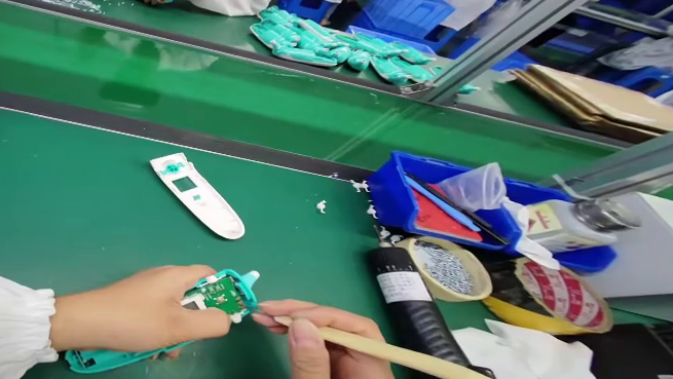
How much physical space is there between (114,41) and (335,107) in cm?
69.9

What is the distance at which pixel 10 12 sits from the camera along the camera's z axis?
382 millimetres

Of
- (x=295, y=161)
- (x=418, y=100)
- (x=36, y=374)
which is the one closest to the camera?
(x=36, y=374)

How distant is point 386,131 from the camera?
2.678 ft

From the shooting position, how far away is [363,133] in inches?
31.44

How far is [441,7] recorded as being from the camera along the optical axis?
114.83 inches

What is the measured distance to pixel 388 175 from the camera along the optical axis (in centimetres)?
44.5

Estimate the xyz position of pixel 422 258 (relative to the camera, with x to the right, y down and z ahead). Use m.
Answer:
(0.079, 0.096, 0.441)

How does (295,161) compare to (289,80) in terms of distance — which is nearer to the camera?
(295,161)

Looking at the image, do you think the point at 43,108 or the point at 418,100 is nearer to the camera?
the point at 43,108

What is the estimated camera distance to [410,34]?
293.9 cm

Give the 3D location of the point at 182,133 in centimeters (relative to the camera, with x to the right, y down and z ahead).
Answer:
(-16.0, -8.5, 34.7)

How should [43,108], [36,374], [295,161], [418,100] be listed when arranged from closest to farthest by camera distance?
[36,374]
[43,108]
[295,161]
[418,100]

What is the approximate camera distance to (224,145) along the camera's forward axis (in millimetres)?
375

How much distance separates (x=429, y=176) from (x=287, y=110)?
0.364 metres

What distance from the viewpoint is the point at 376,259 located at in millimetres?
375

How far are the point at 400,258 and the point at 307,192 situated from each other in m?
0.121

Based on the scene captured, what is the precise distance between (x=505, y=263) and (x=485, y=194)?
94mm

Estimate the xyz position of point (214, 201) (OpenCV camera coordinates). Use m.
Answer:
(-0.109, 0.018, 0.316)

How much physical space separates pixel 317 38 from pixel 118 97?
0.548 meters

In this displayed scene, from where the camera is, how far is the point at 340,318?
0.218m

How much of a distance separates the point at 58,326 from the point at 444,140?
830 millimetres
